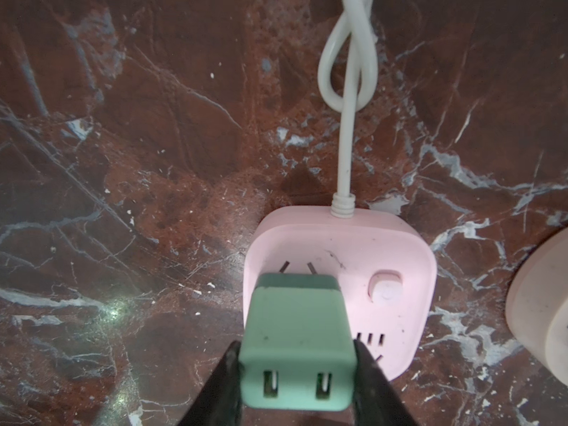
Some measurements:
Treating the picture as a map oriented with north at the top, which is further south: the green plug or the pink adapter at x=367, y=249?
The green plug
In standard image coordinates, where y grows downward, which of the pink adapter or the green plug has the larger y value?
The green plug
